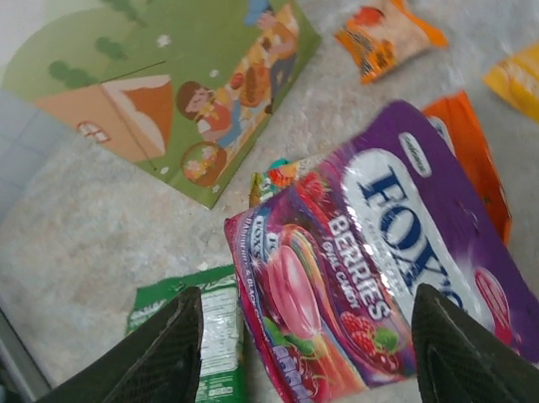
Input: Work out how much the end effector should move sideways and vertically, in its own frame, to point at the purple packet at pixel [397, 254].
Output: right 42 mm and down 44 mm
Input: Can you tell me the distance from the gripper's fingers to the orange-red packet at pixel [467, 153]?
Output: 155 mm
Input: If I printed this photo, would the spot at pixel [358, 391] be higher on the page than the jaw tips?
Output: no
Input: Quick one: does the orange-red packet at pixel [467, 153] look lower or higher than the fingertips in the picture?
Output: higher
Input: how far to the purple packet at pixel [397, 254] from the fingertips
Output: 97 mm
